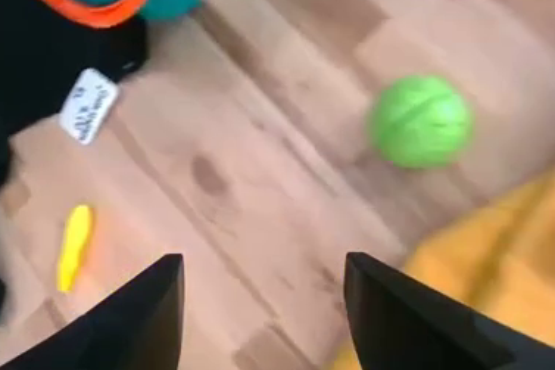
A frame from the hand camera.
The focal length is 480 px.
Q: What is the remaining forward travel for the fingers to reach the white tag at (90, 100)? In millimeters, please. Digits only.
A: 260
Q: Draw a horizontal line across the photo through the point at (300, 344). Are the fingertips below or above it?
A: above
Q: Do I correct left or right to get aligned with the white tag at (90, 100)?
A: left
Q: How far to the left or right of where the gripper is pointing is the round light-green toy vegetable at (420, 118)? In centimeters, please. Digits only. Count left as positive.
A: -8.9
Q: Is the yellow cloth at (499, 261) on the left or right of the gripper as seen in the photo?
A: right
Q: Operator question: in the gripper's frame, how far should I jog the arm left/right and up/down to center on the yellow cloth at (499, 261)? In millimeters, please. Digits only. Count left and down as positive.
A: -132, 66
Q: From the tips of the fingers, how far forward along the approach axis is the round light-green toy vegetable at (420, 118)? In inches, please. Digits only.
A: 5.8
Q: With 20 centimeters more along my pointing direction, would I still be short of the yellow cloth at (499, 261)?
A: nope
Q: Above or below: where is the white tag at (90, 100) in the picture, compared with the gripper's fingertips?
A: above
